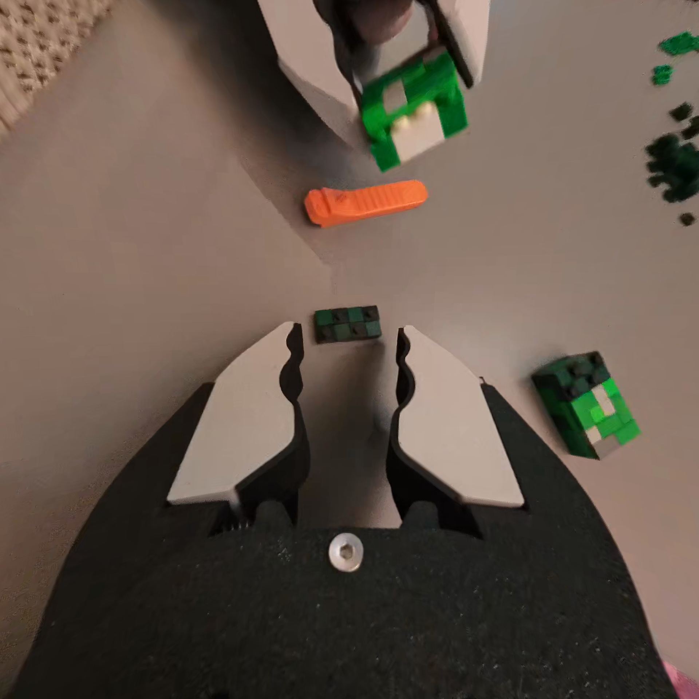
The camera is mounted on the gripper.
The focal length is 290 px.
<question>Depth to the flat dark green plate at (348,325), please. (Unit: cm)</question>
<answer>roughly 14.8 cm</answer>
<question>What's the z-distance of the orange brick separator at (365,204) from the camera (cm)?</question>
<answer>roughly 16.3 cm</answer>
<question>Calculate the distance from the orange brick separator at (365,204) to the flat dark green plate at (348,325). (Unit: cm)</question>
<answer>roughly 7.1 cm</answer>
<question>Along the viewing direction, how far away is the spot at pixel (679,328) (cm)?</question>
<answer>roughly 19.9 cm</answer>
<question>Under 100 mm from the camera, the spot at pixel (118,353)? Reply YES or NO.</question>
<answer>NO</answer>
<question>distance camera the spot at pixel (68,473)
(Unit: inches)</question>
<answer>roughly 4.7 in</answer>
